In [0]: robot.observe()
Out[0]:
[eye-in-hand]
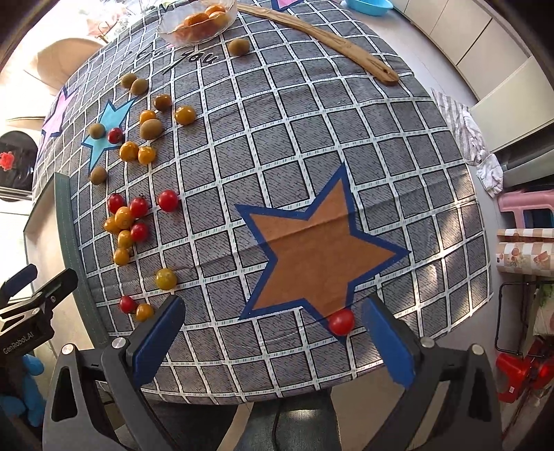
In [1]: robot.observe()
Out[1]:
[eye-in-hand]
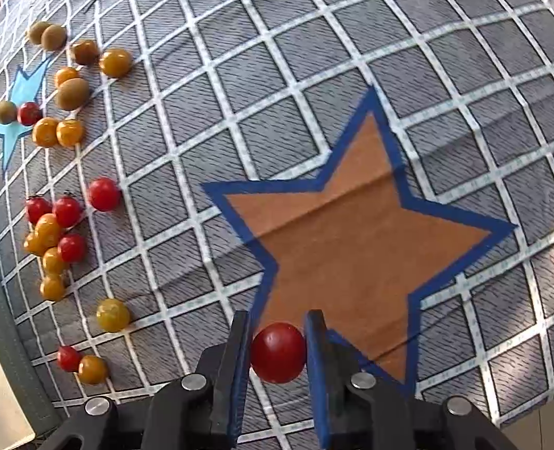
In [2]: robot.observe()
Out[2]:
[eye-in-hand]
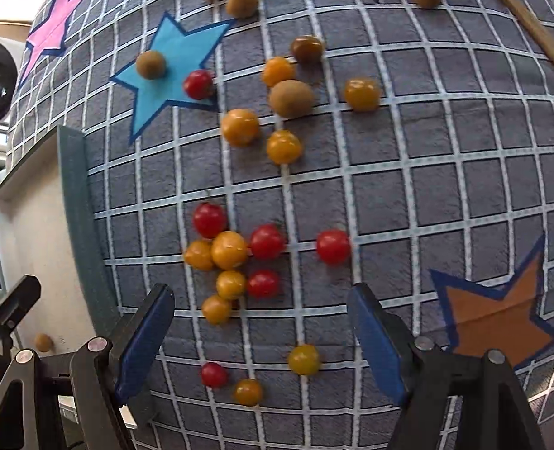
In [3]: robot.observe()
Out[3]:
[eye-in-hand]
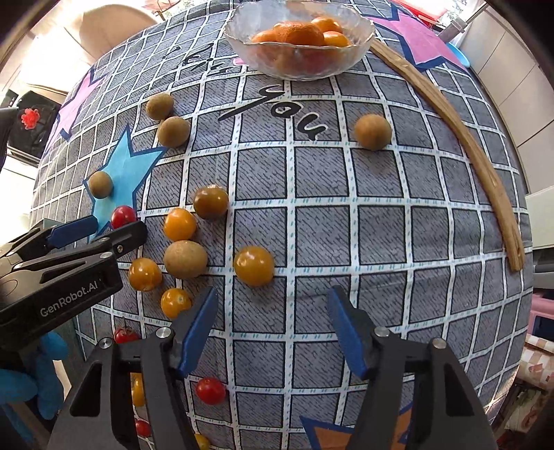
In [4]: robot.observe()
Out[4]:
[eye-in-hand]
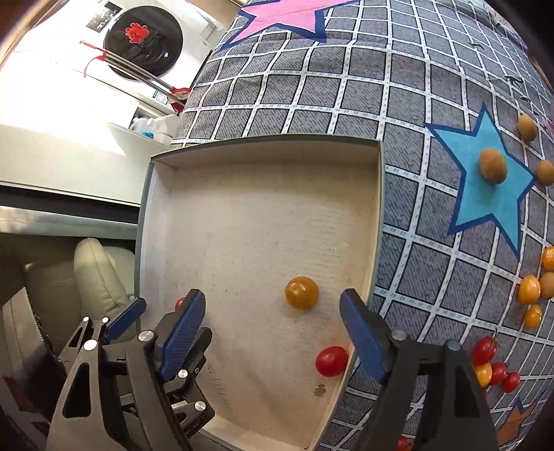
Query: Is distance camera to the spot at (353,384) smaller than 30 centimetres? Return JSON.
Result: {"result": true}
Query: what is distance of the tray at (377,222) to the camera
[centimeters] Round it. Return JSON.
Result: {"result_cm": 11}
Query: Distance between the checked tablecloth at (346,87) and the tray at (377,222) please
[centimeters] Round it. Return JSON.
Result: {"result_cm": 13}
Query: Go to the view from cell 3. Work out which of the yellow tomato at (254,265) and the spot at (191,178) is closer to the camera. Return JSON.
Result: {"result": "yellow tomato at (254,265)"}
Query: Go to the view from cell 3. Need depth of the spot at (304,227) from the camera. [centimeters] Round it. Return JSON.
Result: {"result_cm": 13}
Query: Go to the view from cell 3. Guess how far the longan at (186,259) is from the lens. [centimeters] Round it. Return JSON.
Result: {"result_cm": 12}
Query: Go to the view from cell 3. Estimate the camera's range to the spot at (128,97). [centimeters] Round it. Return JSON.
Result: {"result_cm": 18}
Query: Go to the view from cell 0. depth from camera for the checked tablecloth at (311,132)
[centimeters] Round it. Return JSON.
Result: {"result_cm": 19}
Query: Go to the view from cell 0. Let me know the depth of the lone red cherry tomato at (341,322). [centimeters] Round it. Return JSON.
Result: {"result_cm": 16}
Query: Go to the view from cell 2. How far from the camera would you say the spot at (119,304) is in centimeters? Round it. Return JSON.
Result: {"result_cm": 21}
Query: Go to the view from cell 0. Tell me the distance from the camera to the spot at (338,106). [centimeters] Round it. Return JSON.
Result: {"result_cm": 18}
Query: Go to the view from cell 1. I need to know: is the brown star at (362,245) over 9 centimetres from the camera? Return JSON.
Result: {"result": true}
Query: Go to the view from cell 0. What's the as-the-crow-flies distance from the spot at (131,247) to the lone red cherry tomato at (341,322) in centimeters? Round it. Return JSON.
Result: {"result_cm": 23}
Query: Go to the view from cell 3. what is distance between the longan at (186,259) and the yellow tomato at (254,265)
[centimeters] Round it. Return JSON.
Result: {"result_cm": 4}
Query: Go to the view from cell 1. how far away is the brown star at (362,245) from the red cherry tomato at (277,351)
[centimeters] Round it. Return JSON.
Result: {"result_cm": 7}
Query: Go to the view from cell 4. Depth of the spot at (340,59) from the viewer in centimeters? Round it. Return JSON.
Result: {"result_cm": 14}
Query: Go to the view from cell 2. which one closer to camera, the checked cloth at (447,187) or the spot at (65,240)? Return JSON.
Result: {"result": "checked cloth at (447,187)"}
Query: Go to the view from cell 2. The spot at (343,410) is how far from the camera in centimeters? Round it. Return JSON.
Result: {"result_cm": 17}
